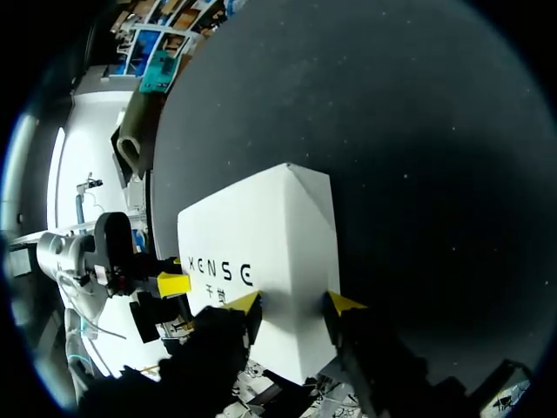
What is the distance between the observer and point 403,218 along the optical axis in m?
0.092

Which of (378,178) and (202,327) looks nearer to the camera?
(202,327)

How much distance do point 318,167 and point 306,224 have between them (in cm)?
5.1

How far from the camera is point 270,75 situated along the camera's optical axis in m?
0.144

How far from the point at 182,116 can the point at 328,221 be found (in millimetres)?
434

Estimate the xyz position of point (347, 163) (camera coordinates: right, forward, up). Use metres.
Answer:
(0.037, 0.111, 0.038)

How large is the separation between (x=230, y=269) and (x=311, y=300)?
0.199ft

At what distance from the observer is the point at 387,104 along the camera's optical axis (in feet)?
0.282

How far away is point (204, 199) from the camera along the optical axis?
143 millimetres

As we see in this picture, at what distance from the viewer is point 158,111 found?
4.392ft

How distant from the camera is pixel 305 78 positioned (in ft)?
0.396

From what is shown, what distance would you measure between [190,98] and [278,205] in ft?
1.333

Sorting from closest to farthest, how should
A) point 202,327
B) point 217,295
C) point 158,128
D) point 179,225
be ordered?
point 202,327
point 217,295
point 179,225
point 158,128

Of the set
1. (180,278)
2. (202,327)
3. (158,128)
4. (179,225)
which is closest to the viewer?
(202,327)

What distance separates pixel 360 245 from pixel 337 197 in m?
0.035

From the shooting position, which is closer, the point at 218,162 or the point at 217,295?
the point at 217,295

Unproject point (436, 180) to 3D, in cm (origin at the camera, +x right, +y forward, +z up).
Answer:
(8.2, 7.6, 2.3)

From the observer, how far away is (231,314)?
0.243 ft

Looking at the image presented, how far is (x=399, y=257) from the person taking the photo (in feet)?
0.311

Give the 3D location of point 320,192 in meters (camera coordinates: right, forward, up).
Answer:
(0.018, 0.104, 0.017)

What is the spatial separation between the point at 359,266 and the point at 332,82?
0.449ft

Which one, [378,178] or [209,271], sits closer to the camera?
[378,178]

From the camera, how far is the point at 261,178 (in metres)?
0.098
